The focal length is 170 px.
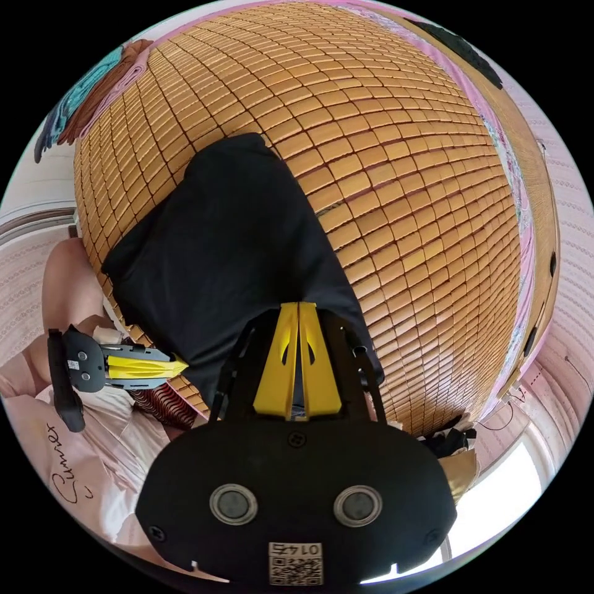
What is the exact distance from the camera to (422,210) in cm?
16.6
